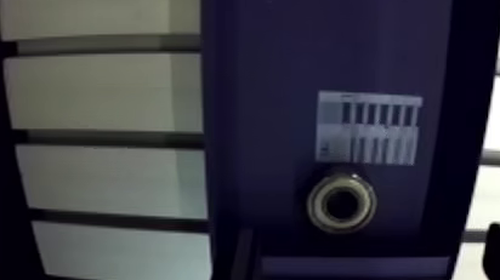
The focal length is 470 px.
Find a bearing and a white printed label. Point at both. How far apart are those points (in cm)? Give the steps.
Bearing: pixel (342, 199), depth ≈ 23.2 cm
White printed label: pixel (370, 124), depth ≈ 22.0 cm
Difference across the image ≈ 3.8 cm
Depth difference = 23.2 − 22.0 = 1.2 cm
Distance = √(difference across the image² + depth difference²) = √(3.8² + 1.2²) = 4.0 cm
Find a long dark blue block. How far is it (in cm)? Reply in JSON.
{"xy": [340, 49], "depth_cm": 20.4}
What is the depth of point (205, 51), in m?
0.18
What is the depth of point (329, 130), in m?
0.22
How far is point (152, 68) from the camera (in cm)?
21.4
